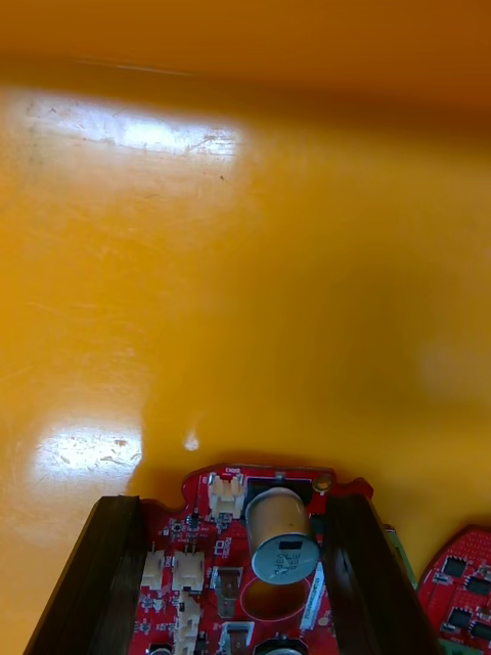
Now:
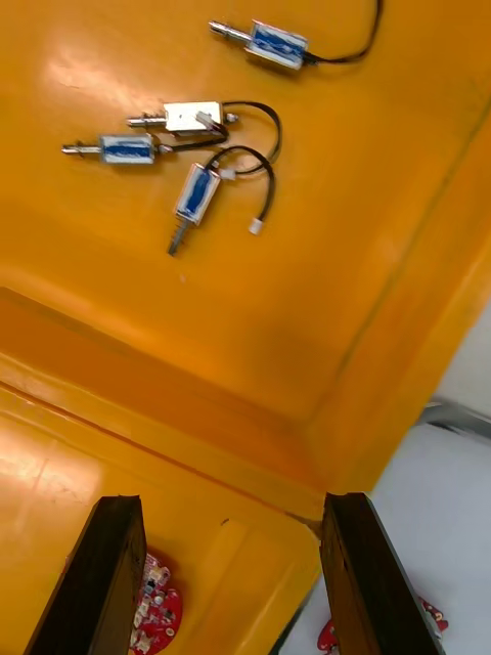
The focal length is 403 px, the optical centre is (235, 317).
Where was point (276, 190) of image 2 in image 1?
out of view
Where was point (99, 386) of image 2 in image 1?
out of view
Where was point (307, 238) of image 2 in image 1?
out of view
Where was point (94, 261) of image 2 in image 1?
out of view
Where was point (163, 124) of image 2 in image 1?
out of view
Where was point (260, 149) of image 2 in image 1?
out of view
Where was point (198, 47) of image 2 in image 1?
out of view
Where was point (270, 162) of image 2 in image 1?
out of view
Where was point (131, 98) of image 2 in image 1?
out of view
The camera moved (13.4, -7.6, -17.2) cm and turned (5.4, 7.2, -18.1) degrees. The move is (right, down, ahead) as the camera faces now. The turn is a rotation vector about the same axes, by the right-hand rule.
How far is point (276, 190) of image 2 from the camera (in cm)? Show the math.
In image 1: out of view, so can't triangulate
Estimated depth ≈ 23.5 cm
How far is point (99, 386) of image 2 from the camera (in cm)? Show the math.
In image 1: out of view, so can't triangulate
Estimated depth ≈ 20.4 cm
